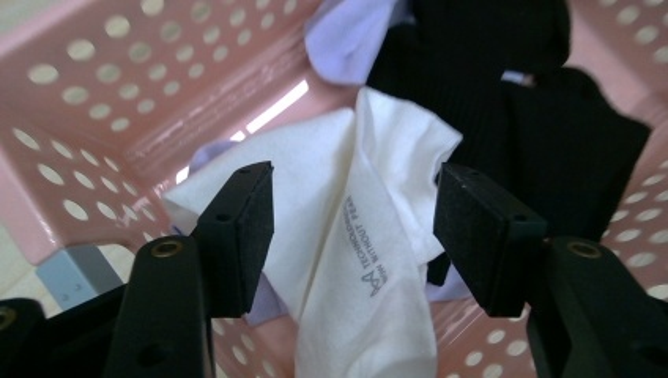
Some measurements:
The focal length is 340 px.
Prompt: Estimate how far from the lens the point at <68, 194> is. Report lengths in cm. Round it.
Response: 11 cm or so.

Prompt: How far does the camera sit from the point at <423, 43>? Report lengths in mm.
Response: It's roughly 171 mm from the lens.

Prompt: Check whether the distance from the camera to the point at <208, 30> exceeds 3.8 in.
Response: Yes.

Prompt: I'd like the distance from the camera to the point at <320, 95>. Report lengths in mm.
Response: Estimated at 195 mm.

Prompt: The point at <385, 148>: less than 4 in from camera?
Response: No.

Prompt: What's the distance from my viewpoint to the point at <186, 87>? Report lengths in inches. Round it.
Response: I'd estimate 7 in.

